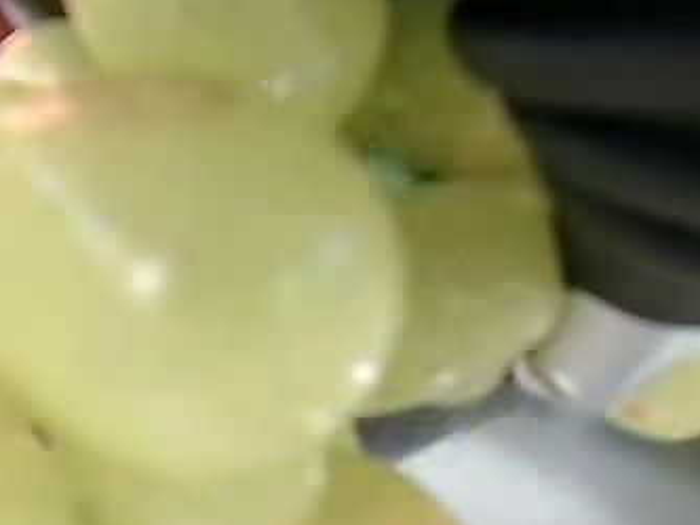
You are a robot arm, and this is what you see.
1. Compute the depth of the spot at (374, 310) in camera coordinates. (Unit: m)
about 0.068 m
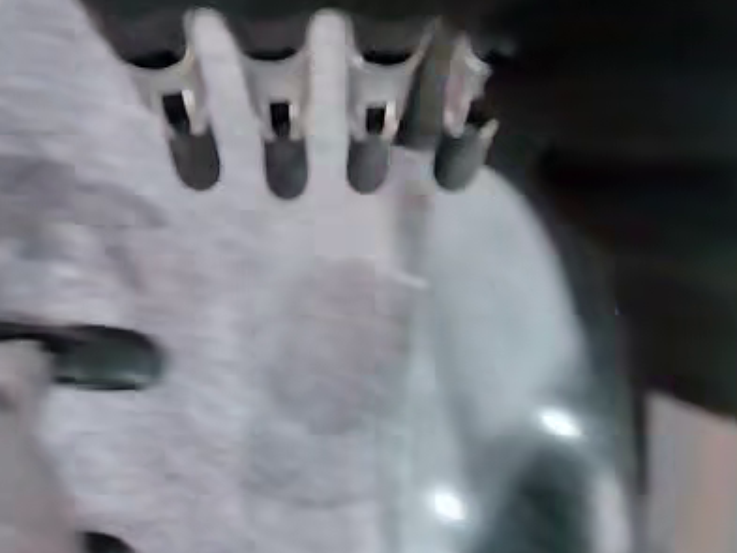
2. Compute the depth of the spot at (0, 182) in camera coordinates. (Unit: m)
about 0.600 m
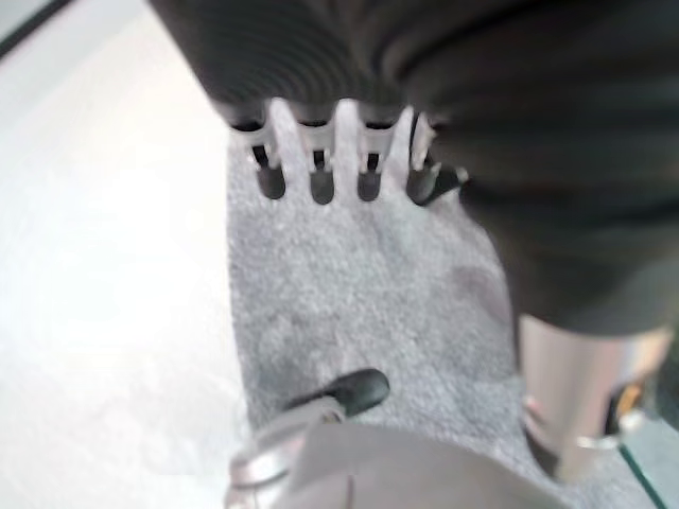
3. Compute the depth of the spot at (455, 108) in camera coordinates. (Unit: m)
about 0.057 m
